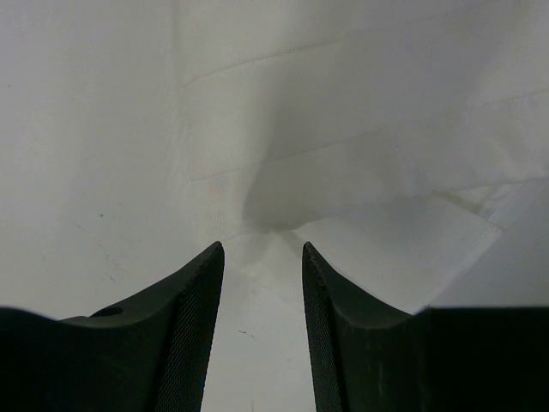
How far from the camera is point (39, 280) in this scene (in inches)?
10.12

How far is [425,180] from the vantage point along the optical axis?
0.173 meters

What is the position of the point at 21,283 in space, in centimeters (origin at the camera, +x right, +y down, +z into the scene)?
(-19.9, 5.9, 26.3)

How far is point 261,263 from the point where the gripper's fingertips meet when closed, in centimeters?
6.5

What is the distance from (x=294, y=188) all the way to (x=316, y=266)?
79mm

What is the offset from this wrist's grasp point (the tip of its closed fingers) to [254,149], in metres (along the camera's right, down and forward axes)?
(-0.005, -0.048, 0.031)

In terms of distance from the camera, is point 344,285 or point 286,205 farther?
point 286,205

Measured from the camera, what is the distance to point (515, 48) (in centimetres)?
14.3

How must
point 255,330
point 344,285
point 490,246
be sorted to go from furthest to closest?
1. point 255,330
2. point 490,246
3. point 344,285

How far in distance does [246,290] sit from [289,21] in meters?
0.158

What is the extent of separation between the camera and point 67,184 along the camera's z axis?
0.709 feet

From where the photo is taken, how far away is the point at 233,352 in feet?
0.815

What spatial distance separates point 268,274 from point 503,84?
15.8cm

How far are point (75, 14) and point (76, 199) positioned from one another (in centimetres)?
10.9

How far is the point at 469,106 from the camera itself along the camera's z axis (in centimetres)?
15.5

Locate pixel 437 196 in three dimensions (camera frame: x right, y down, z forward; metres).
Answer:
(0.085, -0.006, 0.175)

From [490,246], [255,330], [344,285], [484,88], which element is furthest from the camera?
[255,330]

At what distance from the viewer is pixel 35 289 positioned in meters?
0.262

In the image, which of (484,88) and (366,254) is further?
(366,254)

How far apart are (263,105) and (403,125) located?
70 millimetres

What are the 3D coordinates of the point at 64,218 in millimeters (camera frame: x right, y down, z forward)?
(-143, 6, 228)

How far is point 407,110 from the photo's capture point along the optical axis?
0.527 feet

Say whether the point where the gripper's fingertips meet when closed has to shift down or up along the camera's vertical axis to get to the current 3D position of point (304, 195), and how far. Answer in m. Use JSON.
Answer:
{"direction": "up", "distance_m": 0.024}

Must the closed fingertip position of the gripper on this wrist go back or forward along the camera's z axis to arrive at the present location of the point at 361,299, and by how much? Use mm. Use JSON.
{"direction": "back", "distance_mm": 64}

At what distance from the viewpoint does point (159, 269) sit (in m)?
0.230

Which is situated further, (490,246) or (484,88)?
(490,246)

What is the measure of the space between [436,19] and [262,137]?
0.094 metres
